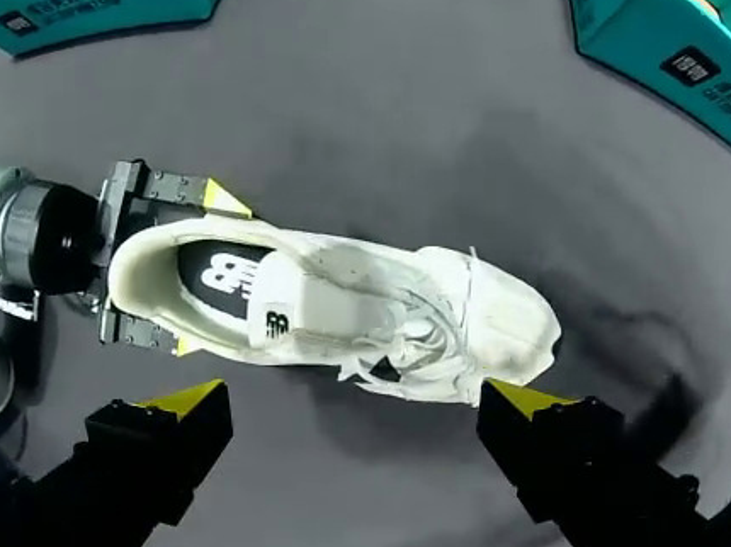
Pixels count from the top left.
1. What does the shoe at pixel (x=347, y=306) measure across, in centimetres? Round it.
I'd say 7 cm.
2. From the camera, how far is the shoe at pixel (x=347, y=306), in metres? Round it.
The camera is 0.18 m from the shoe at pixel (x=347, y=306).
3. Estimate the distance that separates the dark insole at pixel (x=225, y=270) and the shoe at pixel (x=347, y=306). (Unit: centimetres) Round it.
I get 10 cm.
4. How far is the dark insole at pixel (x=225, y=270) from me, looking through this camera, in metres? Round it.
Close to 0.23 m.
